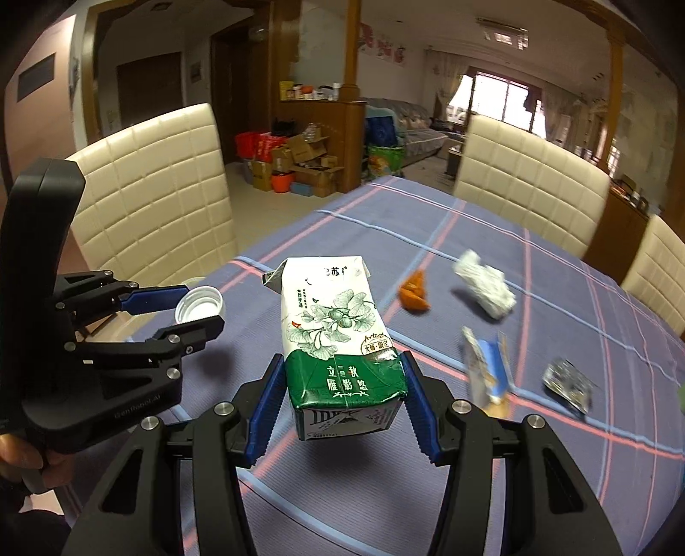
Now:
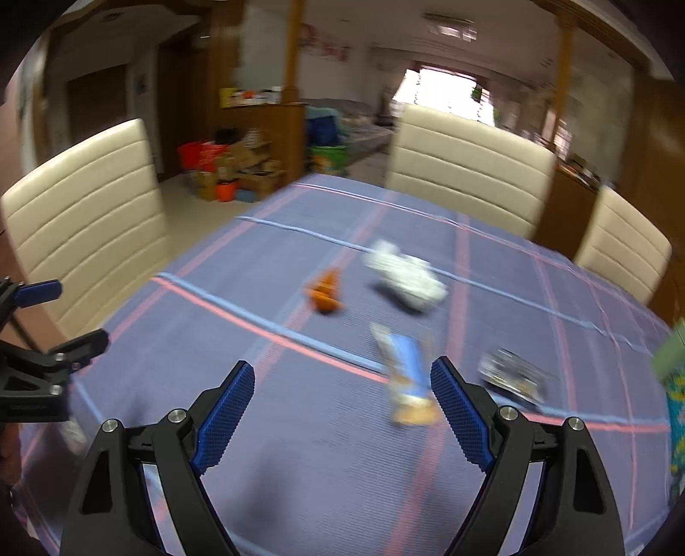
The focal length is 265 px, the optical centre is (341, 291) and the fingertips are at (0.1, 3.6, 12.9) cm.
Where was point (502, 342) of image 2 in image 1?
[564, 355]
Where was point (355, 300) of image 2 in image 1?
[438, 302]
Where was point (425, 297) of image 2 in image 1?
[504, 307]
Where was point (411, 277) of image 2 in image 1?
[492, 286]
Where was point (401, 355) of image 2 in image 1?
[486, 358]
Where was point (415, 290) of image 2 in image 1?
[496, 299]
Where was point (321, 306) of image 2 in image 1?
[409, 305]
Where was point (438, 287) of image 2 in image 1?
[512, 298]
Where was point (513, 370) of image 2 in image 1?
[568, 380]
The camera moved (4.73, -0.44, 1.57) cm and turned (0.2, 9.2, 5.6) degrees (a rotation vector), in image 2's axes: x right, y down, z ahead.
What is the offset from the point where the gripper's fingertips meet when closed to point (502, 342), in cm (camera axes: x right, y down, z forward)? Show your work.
In image 1: (564, 355)
Lens distortion: too large to triangulate
Depth ≈ 24.4 cm
Right of the camera ≈ 17.4 cm
Down from the camera ≈ 5.5 cm
Offset = (right, down, depth) − fingertips = (17.4, 5.5, 24.4) − (0.1, 3.6, 12.9) = (17.3, 1.9, 11.5) cm
Between the fingers? no
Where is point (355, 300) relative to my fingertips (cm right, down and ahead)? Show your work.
In image 1: (438, 302)
Lens distortion: too large to triangulate
Depth ≈ 27.4 cm
Right of the camera = (x − centre x) × depth ÷ focal length = (355 − 341) × 27.4 ÷ 265 = 1.4 cm
Down from the camera = (y − centre y) × depth ÷ focal length = (300 − 291) × 27.4 ÷ 265 = 0.9 cm
Offset = (right, down, depth) − fingertips = (1.4, 0.9, 27.4) − (0.1, 3.6, 12.9) = (1.3, -2.7, 14.5) cm
Between the fingers? no
